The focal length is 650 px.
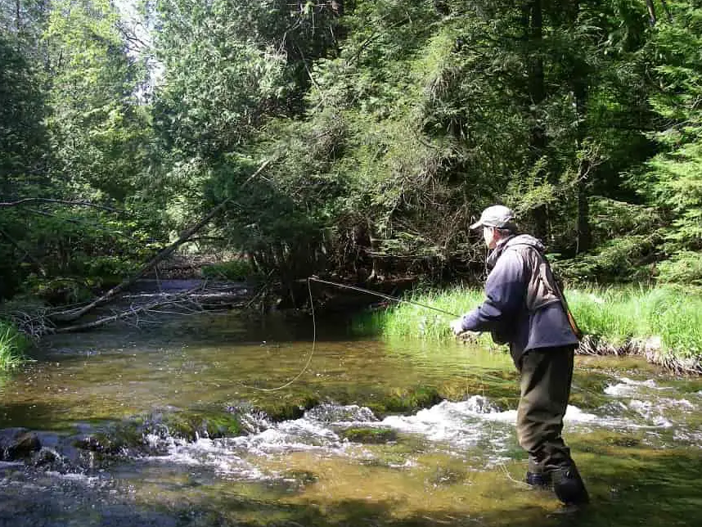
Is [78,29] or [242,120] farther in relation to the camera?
[78,29]

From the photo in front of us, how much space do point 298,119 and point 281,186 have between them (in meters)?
3.72

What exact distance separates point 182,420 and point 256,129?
1231cm

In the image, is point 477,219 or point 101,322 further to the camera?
point 477,219

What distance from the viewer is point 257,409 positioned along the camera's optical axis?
7360mm

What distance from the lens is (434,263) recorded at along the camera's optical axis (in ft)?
55.1

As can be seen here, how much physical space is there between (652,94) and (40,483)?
16.3m

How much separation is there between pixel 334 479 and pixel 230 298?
1495 centimetres

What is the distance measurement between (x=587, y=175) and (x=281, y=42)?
29.7ft

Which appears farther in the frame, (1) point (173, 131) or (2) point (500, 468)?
(1) point (173, 131)

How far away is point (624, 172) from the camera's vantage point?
53.5 feet

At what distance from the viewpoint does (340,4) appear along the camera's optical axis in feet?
63.9

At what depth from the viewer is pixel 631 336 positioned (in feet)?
35.1

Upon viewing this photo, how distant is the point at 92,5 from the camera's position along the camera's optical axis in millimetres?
37292

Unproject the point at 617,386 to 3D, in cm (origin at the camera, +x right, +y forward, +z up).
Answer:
(351, 864, -162)

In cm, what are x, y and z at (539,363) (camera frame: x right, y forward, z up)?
(131, 454, -69)

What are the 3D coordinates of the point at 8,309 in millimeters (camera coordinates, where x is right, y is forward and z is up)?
(-6275, 11944, -847)

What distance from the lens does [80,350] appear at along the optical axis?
11360 mm

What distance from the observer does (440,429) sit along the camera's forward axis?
6.97 metres

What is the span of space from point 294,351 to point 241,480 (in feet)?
21.1

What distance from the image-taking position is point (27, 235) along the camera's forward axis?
16.1 meters

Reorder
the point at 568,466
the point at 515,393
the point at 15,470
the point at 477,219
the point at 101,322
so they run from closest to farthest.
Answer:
the point at 568,466 → the point at 15,470 → the point at 515,393 → the point at 101,322 → the point at 477,219

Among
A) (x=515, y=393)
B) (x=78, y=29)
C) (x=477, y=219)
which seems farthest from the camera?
(x=78, y=29)
